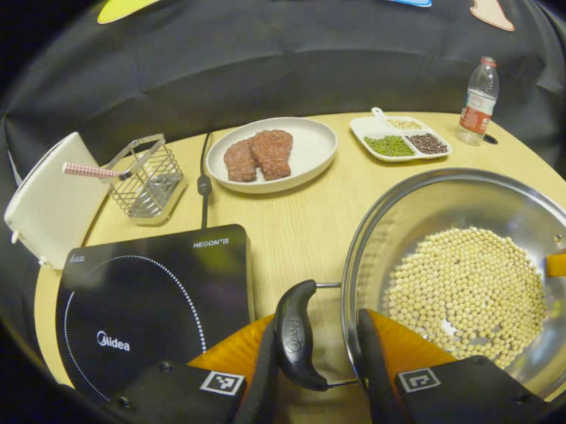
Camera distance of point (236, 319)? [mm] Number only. 152
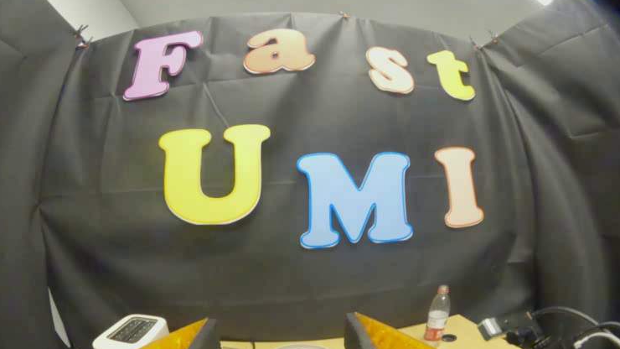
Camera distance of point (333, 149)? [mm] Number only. 854
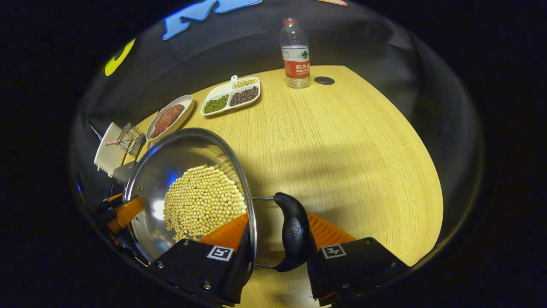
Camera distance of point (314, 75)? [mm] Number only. 328
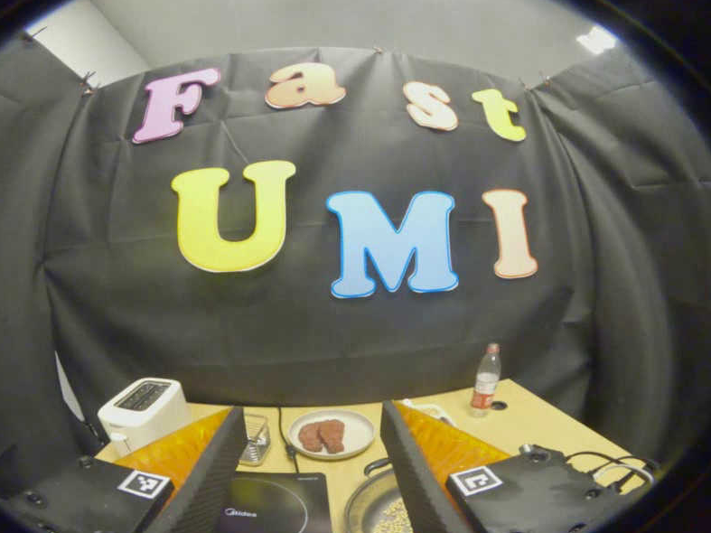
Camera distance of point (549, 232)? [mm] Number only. 905
